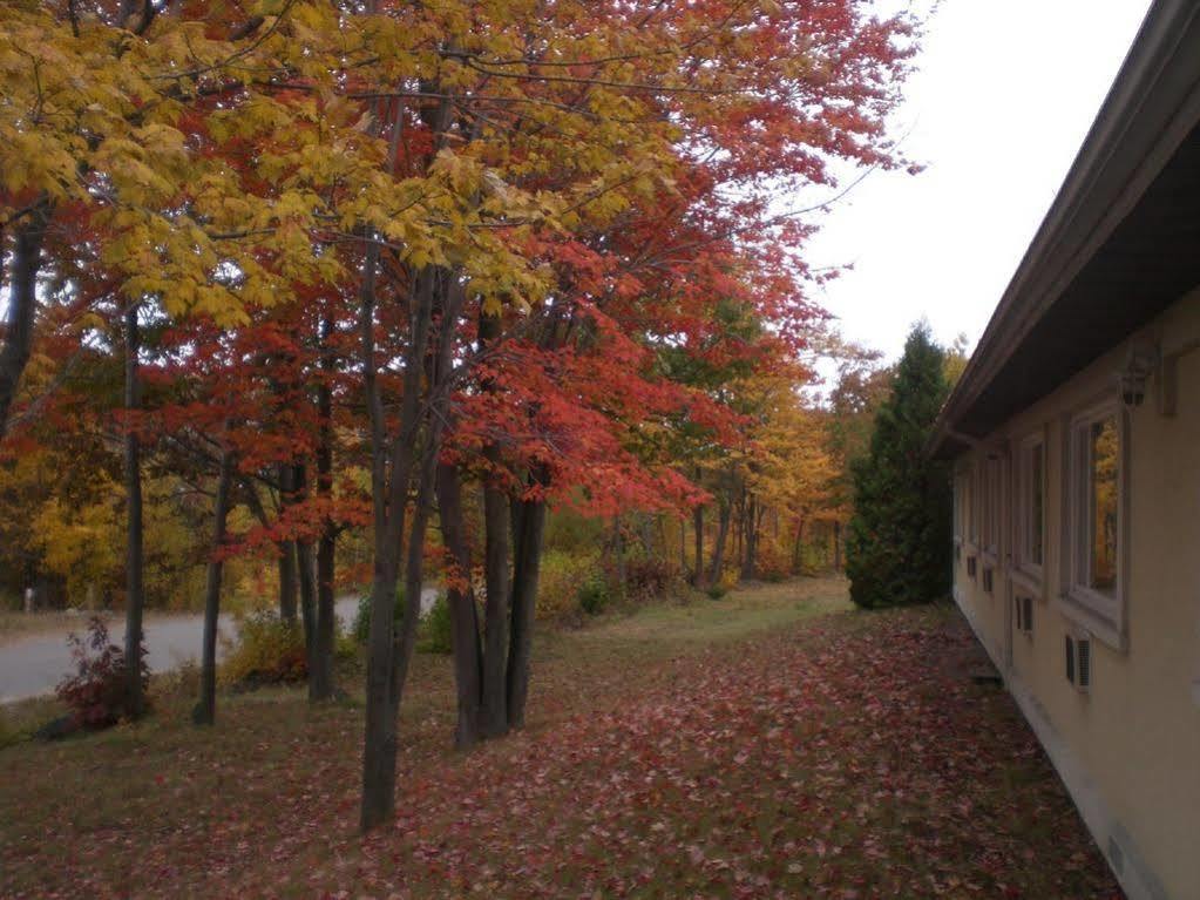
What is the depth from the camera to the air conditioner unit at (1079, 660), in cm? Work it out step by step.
Opposite edges: (1080, 637), (1080, 691)
Actual size parallel to the image plane ≈ 30.8 cm
Size in pixels = 691 − 637 = 54 px
Focal length ≈ 990 px
Distance = focal length × actual size ÷ size in pixels = 990 × 30.8 ÷ 54 = 564.7 cm
